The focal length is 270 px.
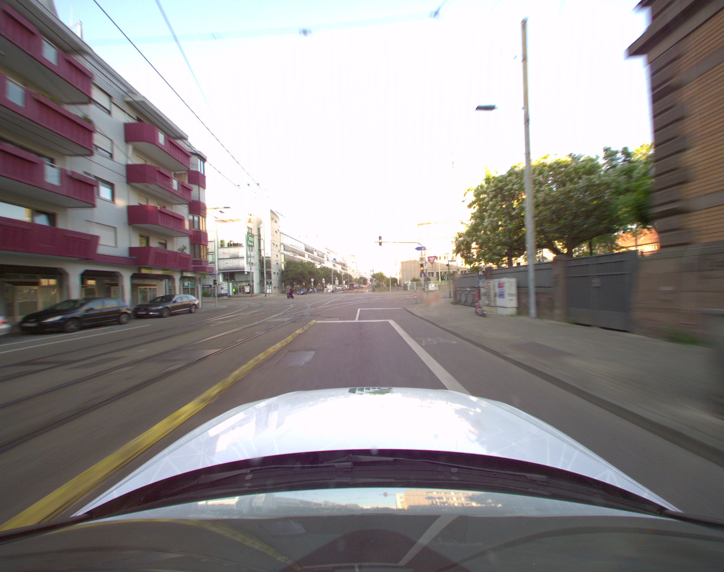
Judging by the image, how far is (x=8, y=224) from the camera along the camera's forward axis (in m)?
10.8

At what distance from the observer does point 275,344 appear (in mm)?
7531

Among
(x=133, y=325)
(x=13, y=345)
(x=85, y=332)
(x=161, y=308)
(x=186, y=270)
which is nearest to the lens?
(x=13, y=345)

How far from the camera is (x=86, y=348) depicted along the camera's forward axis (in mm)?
8245

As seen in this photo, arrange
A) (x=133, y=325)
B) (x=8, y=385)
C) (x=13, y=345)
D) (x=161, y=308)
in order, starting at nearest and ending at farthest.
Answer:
1. (x=8, y=385)
2. (x=13, y=345)
3. (x=133, y=325)
4. (x=161, y=308)

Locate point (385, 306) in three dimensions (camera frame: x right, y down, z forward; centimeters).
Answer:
(141, 161, 2035)

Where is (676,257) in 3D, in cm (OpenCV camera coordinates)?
(588, -51, 515)

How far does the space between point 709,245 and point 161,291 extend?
34070 mm

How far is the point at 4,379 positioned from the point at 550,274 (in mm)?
13383

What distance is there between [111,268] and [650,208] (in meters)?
24.5

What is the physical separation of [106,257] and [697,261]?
24054 mm

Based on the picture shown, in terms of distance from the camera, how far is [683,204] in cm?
508

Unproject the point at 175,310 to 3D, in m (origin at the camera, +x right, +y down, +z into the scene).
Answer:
(-13.32, 1.83, 18.86)

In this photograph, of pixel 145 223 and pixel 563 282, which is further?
pixel 145 223

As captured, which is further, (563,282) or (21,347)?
(21,347)

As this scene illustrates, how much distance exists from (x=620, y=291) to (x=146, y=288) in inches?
1235

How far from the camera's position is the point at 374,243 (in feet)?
75.5

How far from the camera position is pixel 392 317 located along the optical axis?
13238mm

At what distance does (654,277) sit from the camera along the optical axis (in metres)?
5.50

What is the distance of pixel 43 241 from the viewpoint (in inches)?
476

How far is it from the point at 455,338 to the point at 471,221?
48.5 ft

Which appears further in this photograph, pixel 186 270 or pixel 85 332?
pixel 186 270

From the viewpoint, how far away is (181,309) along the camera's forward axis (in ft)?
63.0
